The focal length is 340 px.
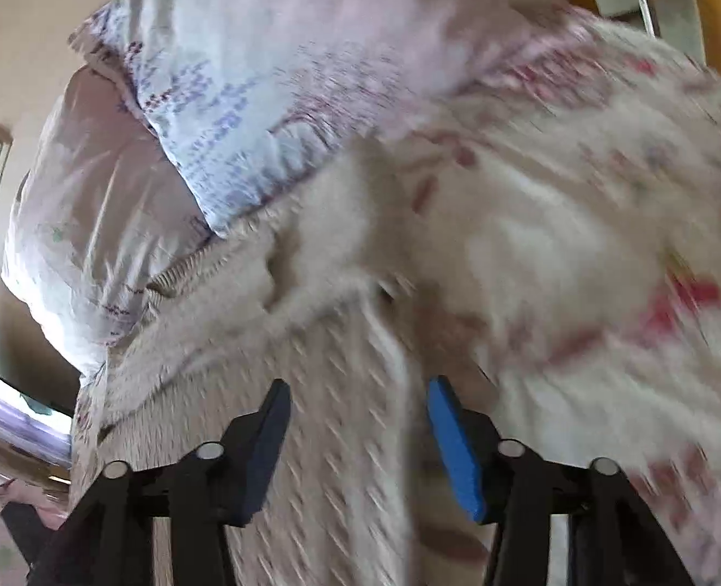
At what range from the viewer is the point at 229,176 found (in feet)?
1.035

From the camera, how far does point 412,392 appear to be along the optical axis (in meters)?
0.138

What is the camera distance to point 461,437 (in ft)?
0.268

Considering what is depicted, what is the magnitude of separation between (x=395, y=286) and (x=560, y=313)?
8.4 centimetres

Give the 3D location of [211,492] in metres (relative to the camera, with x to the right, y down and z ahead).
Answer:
(-0.034, 0.045, 0.062)

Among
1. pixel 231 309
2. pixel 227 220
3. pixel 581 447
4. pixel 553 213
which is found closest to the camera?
pixel 581 447

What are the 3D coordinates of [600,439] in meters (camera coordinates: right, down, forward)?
(0.089, 0.053, 0.092)

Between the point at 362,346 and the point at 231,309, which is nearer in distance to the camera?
the point at 362,346

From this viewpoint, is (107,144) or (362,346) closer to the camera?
(362,346)

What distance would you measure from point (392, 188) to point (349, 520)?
20.8 centimetres

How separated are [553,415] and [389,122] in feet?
0.884

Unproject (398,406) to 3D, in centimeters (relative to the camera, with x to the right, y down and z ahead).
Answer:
(1.7, 4.9, 13.9)

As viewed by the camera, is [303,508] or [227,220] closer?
[303,508]

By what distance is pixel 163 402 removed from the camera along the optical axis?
284 mm

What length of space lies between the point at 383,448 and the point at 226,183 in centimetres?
30.3

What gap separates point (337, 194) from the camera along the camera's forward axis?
25.4 cm

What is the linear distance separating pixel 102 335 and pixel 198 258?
261 millimetres

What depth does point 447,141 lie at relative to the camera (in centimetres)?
23.4

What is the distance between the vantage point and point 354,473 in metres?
0.136

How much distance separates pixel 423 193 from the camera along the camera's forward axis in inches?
8.65

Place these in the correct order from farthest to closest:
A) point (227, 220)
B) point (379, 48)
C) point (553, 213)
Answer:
point (227, 220) > point (379, 48) > point (553, 213)

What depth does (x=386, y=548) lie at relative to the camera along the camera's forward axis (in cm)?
10.9

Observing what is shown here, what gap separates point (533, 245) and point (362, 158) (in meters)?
0.147
